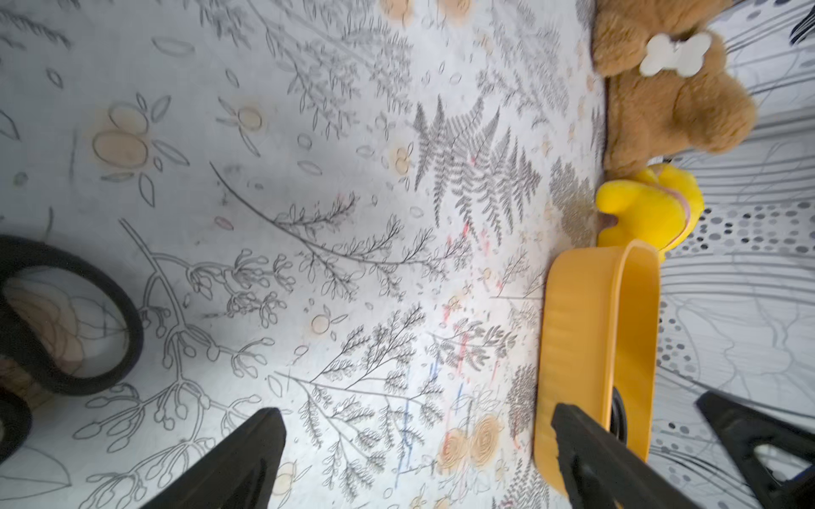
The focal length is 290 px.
**The yellow toy at (655, 204) within 30 cm of the fingers' ends?**
No.

